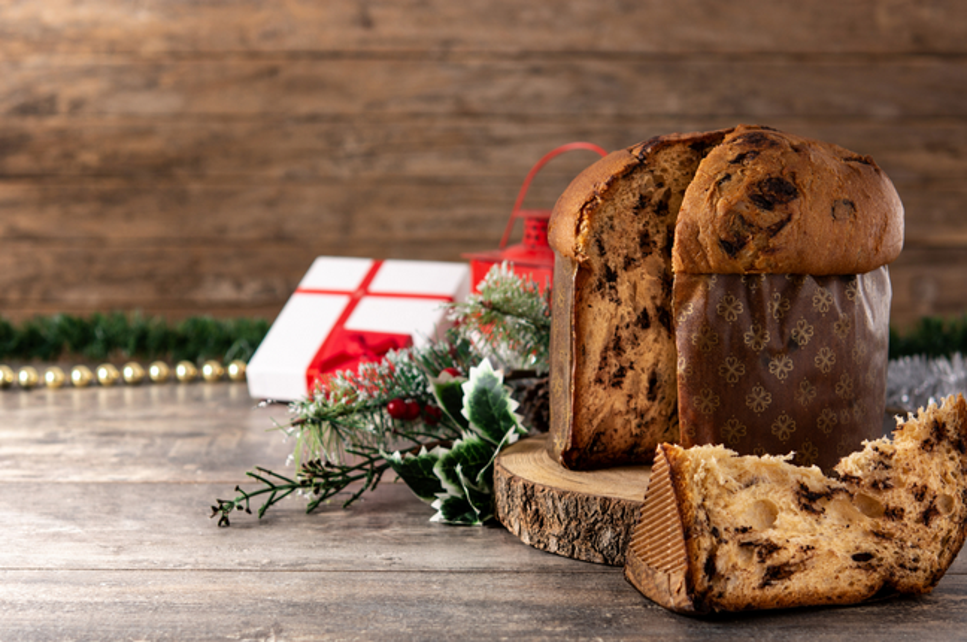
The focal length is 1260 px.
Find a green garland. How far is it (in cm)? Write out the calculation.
Pixel: (436, 421)
Edges: (218, 523), (549, 326)
Apparent size = sqrt((549 - 218)^2 + (523 - 326)^2) = 385 px
True size ≈ 20.1 cm
Depth = focal length * true size / apparent size = 1260 * 20.1 / 385 = 65.8 cm
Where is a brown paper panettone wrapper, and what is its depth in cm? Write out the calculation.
Pixel: (782, 362)
Edges: (679, 359), (885, 365)
Apparent size = sqrt((885 - 679)^2 + (365 - 359)^2) = 206 px
True size ≈ 8.9 cm
Depth = focal length * true size / apparent size = 1260 * 8.9 / 206 = 54.4 cm
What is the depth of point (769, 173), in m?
0.533
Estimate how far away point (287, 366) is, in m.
0.831
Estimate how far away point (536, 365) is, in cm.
70.4
